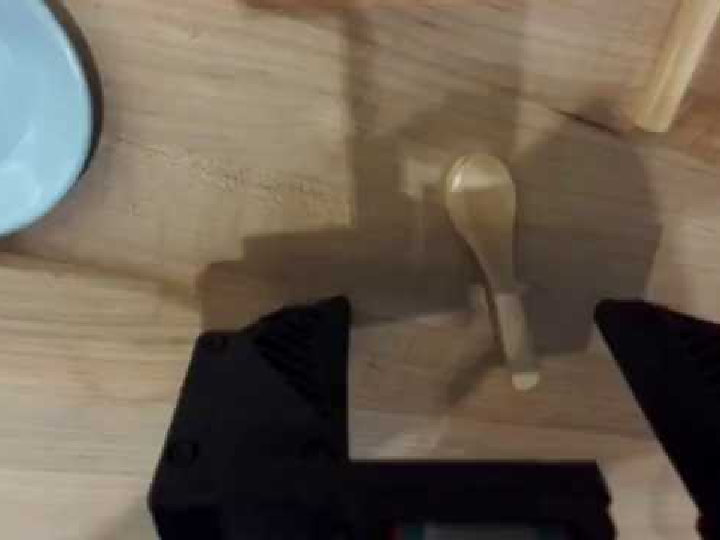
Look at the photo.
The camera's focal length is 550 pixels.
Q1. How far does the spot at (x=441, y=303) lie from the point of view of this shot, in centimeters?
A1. Somewhere near 21.7cm.

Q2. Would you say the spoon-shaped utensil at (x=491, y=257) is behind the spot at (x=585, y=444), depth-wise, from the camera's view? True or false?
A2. false

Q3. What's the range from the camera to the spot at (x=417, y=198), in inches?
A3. The spot at (x=417, y=198) sits about 7.6in away.

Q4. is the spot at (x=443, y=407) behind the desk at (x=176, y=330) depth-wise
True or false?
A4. true

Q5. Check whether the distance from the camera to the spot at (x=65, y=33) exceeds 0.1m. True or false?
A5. true

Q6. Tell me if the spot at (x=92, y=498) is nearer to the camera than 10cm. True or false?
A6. false

